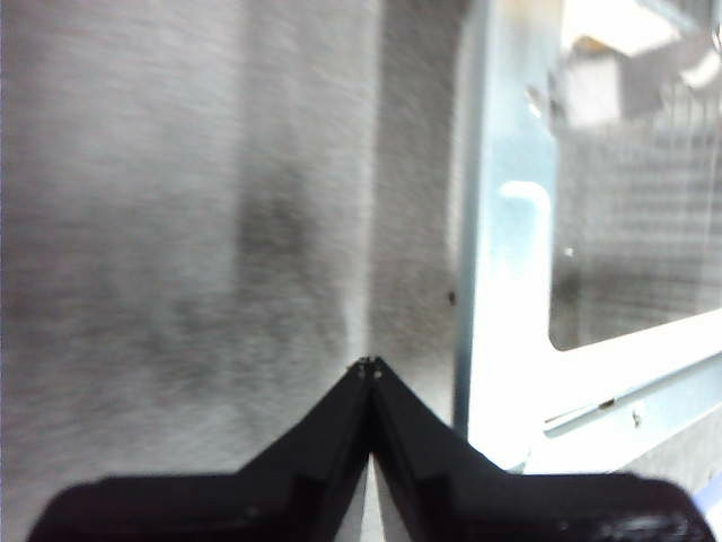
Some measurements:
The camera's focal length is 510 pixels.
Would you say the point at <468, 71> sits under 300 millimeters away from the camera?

Yes.

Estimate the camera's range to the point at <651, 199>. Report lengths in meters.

0.260 meters.

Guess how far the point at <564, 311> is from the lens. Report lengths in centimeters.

21.8 centimeters.

